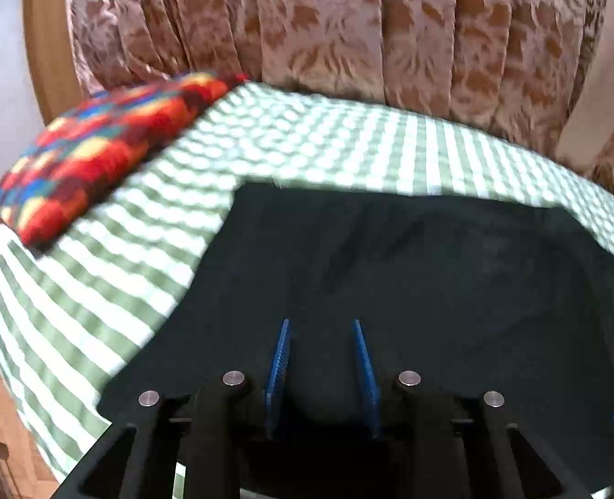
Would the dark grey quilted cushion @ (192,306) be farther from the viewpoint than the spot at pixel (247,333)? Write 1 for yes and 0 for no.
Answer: I can't see the dark grey quilted cushion here.
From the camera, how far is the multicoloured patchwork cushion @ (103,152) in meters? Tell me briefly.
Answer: Approximately 0.24 meters.
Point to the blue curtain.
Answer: I can't find the blue curtain in this picture.
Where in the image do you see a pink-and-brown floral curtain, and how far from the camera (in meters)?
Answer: (345,20), 0.30 meters
